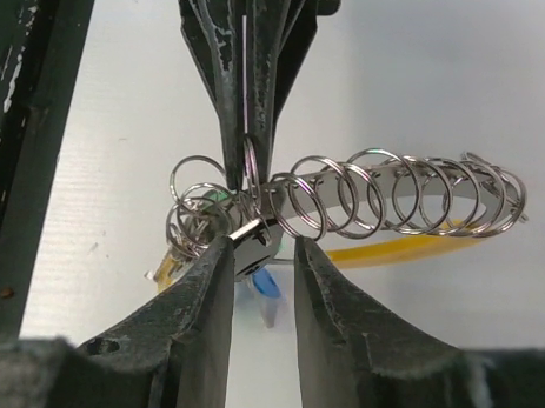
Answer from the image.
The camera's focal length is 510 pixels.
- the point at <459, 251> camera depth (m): 0.330
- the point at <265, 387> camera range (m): 0.294
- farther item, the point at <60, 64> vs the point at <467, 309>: point at <60, 64>
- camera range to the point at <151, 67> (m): 0.363
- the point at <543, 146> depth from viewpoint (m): 0.361
